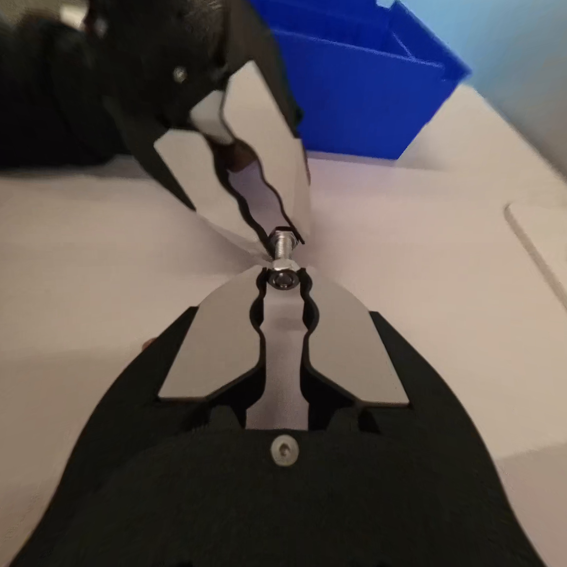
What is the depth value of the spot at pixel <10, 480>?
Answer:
~114 millimeters
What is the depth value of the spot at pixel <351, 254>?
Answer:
~230 millimeters
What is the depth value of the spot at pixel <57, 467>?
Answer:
~119 millimeters
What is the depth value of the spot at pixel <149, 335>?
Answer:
~159 millimeters
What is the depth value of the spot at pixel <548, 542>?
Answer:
~148 millimeters
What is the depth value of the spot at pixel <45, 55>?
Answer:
~165 millimeters
